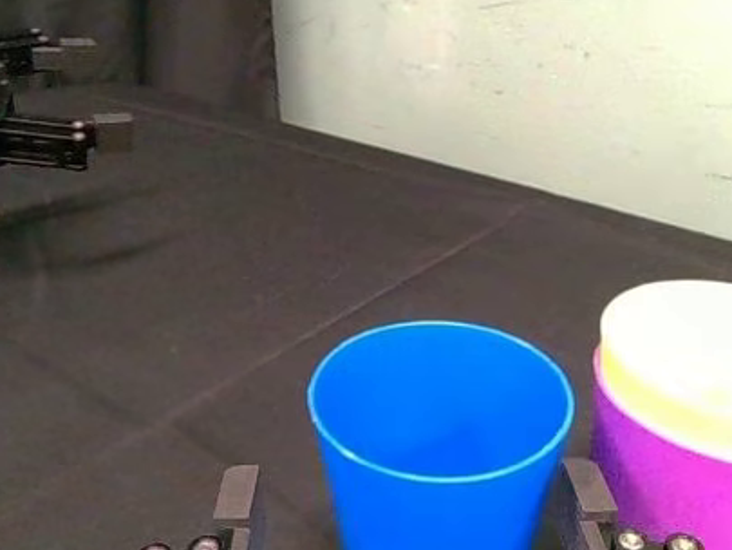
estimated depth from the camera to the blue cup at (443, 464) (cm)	21.5
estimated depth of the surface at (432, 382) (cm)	20.4
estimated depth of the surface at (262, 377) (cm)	31.7
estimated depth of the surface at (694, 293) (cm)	19.2
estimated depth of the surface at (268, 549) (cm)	22.9
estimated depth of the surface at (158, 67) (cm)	90.6
